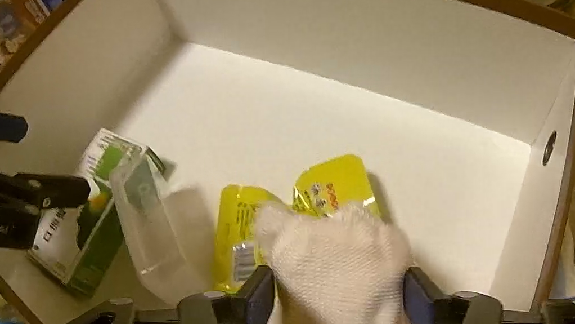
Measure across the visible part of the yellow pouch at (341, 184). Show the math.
Real span ≈ 4.7 cm
Endpoints: (294, 186), (369, 183)
Span in pixels = √((369 - 294)² + (186 - 183)²) = 75 px
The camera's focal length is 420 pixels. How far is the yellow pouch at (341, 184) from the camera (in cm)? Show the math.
Depth = focal length · real span / span in pixels = 420 · 4.7 / 75 = 26.3 cm
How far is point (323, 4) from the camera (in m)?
0.268
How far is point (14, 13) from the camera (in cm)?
30.4
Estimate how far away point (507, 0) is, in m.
0.203
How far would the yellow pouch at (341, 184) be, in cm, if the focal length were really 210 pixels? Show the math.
Depth = focal length · real span / span in pixels = 210 · 4.7 / 75 = 13.2 cm
